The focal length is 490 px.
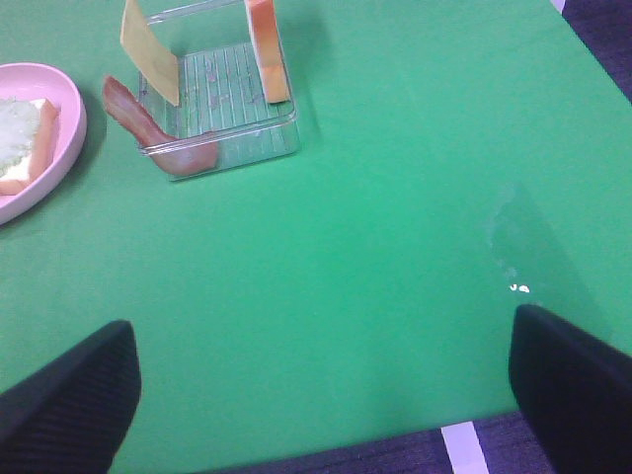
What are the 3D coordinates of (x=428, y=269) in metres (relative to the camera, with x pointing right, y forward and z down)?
(0.080, 0.355, 0.035)

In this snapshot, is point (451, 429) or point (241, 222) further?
point (241, 222)

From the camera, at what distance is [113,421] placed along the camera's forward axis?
10.6cm

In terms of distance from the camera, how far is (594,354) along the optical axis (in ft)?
0.301

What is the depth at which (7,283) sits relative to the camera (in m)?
0.396

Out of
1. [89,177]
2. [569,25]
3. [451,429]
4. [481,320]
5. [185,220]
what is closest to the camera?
[451,429]

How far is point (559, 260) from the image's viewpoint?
34.5 centimetres

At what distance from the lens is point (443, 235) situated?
36.8cm

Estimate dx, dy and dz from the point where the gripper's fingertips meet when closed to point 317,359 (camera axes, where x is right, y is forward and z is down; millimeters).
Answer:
(1, 209, 62)

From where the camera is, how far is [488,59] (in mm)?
464

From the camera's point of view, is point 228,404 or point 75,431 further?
point 228,404

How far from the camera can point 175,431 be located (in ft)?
1.042

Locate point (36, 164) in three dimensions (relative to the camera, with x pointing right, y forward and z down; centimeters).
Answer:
(-24.9, 44.4, -4.9)

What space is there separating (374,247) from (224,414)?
0.155 m

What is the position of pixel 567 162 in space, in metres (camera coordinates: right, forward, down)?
(0.196, 0.389, -0.045)

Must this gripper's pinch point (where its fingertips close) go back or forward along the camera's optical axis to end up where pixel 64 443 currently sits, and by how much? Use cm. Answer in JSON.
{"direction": "back", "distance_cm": 3.2}

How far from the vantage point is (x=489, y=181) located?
39.0cm

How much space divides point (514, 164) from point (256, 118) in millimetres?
230

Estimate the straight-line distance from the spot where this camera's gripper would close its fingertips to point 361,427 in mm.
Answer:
208

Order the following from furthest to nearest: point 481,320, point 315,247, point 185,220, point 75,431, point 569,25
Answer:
point 569,25 → point 185,220 → point 315,247 → point 481,320 → point 75,431

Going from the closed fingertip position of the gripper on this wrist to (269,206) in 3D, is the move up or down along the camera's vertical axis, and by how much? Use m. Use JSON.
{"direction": "up", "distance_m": 0.042}

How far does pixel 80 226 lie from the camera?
418 mm

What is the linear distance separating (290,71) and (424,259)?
9.59 inches

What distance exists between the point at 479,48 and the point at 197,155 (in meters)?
0.284

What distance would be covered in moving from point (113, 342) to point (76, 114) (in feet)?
1.362

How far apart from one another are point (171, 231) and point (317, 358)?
0.163 m
